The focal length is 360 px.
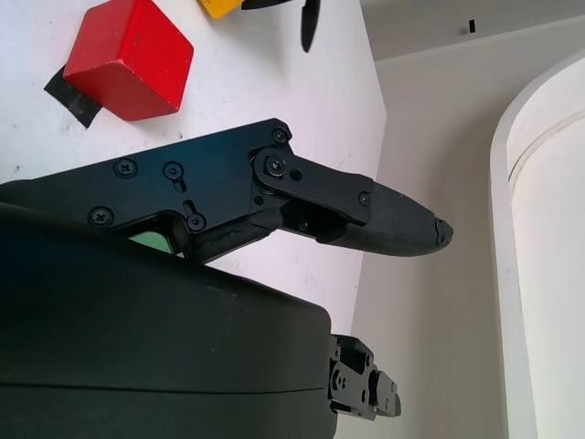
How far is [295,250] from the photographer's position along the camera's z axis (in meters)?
0.476

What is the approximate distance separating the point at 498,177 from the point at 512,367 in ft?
1.316

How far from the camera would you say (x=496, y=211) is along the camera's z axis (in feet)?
2.360

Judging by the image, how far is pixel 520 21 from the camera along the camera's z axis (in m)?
1.381

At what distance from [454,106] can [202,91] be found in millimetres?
1169

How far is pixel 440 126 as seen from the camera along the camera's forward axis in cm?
122.9

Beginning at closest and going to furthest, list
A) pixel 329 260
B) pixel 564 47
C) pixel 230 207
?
pixel 230 207, pixel 329 260, pixel 564 47

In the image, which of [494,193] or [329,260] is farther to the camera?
[494,193]

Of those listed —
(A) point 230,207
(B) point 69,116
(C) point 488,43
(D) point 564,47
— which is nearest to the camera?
(A) point 230,207

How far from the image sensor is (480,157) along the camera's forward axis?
1088mm

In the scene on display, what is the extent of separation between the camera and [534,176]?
100.1cm

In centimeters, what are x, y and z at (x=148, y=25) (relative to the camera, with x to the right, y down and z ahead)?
(-8.4, -10.8, 19.8)

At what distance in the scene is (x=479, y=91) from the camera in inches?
49.49

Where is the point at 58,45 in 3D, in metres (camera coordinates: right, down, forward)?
(-0.137, -0.099, 0.201)

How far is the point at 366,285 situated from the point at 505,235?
1.286 ft

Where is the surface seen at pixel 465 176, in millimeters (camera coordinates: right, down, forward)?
(492, -130, 1066)

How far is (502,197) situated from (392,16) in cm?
142.1

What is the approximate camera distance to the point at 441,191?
3.500ft

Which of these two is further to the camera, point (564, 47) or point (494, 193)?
point (564, 47)

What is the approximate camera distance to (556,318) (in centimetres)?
77.7

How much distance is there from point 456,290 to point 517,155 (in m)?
0.465

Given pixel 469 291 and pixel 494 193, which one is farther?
pixel 469 291

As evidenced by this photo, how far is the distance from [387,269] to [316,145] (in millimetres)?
531
